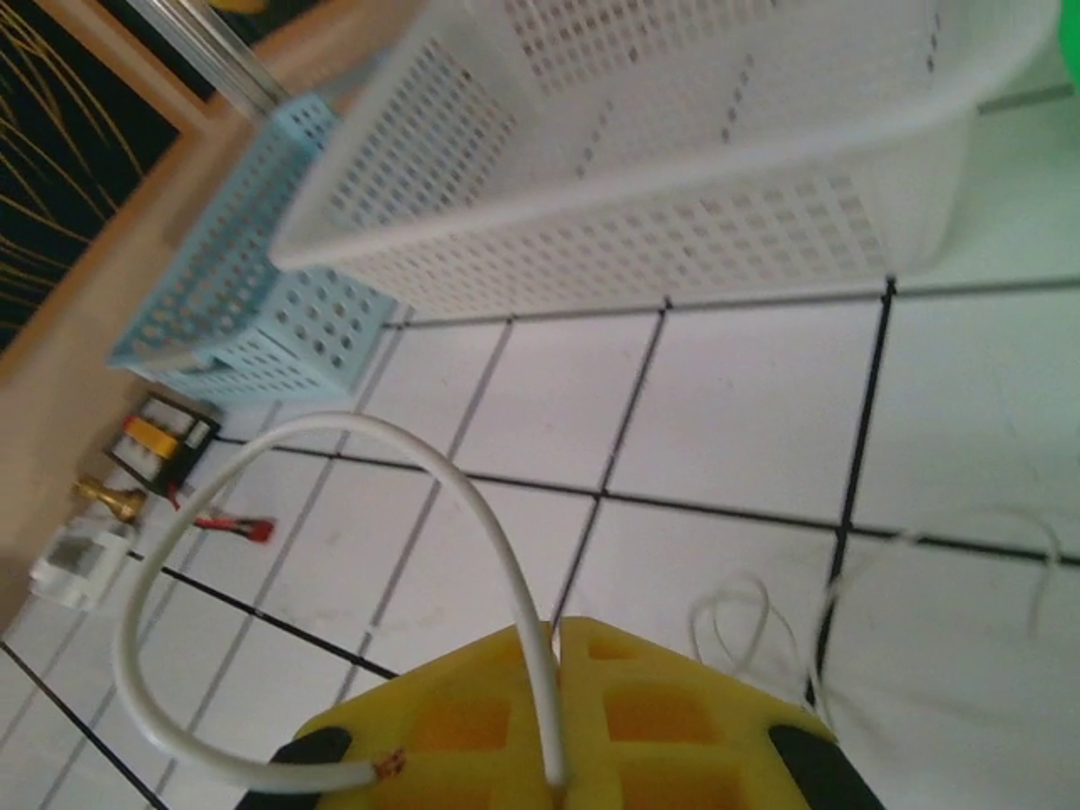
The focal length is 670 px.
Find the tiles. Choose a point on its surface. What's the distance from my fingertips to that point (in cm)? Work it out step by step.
Where the fingertips would meet: pixel (554, 658), depth ~ 9.3 cm
Tiles: pixel (709, 405), depth ~ 28.1 cm
Ahead = object depth - fingertip depth = 28.1 - 9.3 = 18.8 cm
Right of the fingertips ~ 7.0 cm
Down from the fingertips ~ -3.7 cm
Straight-line distance = sqrt(ahead**2 + right**2 + down**2) = sqrt(18.8**2 + 7.0**2 + (-3.7)**2) = 20.4 cm
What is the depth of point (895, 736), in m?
0.187
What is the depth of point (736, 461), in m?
0.260
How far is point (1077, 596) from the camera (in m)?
0.181
